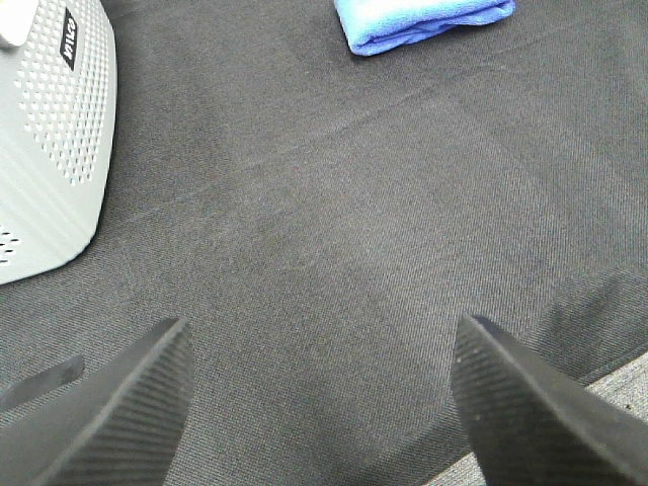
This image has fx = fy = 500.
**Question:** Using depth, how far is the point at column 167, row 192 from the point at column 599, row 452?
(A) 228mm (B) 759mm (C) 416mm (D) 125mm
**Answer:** (C) 416mm

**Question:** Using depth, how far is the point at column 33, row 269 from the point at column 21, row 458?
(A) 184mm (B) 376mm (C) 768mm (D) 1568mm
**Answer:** (B) 376mm

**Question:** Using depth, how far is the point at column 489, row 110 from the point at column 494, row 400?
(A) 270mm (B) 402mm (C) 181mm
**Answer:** (B) 402mm

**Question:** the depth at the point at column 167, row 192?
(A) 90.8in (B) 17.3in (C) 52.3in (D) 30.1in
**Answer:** (B) 17.3in

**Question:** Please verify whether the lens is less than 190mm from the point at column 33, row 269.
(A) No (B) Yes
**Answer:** (A) No

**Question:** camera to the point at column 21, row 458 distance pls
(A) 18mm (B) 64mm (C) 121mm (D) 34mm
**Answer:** (B) 64mm

